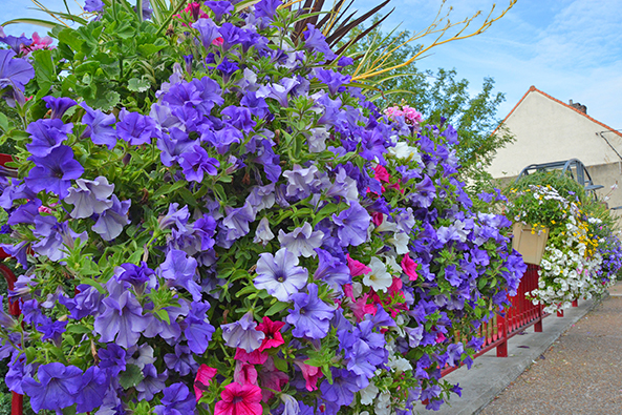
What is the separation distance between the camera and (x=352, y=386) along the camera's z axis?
1153mm

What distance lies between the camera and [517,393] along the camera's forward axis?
4.17 metres

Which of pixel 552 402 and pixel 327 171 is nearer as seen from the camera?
pixel 327 171

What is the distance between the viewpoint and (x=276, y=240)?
119cm

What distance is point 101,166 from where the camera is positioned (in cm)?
98

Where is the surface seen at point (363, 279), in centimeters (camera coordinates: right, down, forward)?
(16, 22, 137)

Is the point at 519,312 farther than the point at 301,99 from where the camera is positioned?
Yes

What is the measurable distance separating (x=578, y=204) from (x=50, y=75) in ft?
22.3

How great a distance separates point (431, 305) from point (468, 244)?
51cm

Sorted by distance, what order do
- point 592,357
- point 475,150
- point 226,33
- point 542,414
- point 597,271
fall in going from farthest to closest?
point 475,150 > point 597,271 > point 592,357 > point 542,414 > point 226,33

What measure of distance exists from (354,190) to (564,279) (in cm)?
563

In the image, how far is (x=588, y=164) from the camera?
20.2m

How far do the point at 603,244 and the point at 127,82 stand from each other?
25.3 feet

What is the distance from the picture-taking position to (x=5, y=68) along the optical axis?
3.42 ft

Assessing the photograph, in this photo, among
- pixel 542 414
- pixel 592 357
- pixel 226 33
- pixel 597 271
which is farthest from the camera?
pixel 597 271

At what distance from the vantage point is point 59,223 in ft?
3.41

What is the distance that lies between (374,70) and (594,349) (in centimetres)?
575

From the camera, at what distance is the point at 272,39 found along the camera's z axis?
4.71ft

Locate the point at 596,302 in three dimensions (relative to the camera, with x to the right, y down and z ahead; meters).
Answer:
(5.98, 1.98, 9.39)

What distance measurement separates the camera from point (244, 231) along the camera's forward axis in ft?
3.55

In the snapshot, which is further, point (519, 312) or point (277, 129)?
point (519, 312)

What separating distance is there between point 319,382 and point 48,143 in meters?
0.86

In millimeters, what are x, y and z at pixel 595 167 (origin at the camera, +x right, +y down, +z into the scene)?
(12523, -1756, 19736)
